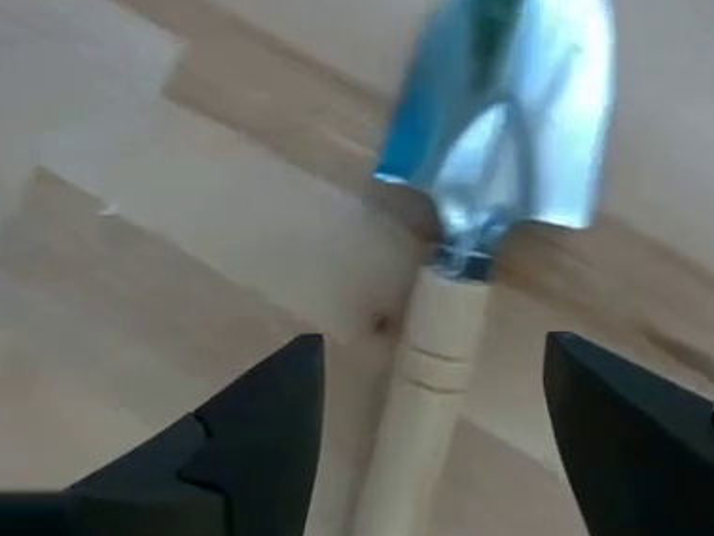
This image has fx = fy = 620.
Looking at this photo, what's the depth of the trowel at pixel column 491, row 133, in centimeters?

13.2

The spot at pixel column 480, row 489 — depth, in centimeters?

15.0

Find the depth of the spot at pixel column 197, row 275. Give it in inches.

6.0

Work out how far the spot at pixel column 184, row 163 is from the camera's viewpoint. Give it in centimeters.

15.0

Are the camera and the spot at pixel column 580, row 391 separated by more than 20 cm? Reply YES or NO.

NO.

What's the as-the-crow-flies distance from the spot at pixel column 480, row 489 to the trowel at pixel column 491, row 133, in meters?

0.085

